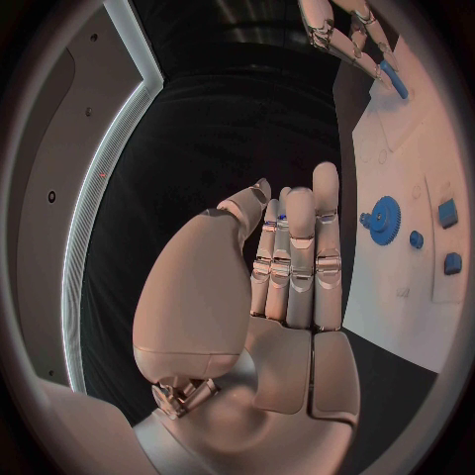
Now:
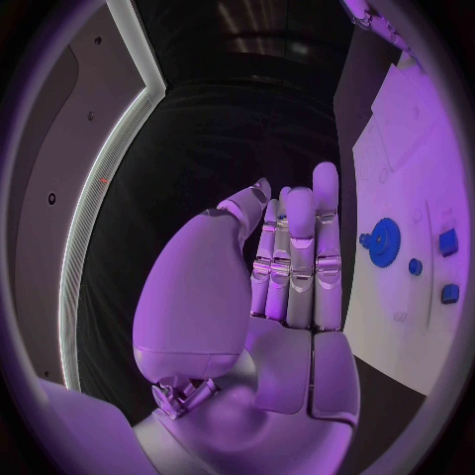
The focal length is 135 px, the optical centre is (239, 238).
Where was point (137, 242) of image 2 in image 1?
[138, 235]
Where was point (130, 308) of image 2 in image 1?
[133, 300]
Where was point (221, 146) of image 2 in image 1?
[220, 136]
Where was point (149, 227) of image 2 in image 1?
[151, 218]
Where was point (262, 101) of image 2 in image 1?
[261, 90]
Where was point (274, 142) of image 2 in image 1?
[274, 130]
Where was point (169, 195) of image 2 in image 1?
[170, 186]
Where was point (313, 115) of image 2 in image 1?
[312, 103]
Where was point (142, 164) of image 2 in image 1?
[142, 158]
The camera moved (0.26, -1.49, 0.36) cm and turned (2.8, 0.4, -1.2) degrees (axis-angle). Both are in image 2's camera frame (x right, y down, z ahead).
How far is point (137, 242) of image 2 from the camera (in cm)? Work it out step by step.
Match in image 1: (138, 235)
Lens distortion: too large to triangulate
Depth by eye: about 65.0 cm
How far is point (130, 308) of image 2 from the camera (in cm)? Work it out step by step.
Match in image 1: (133, 300)
Lens distortion: too large to triangulate
Depth by eye: about 58.4 cm
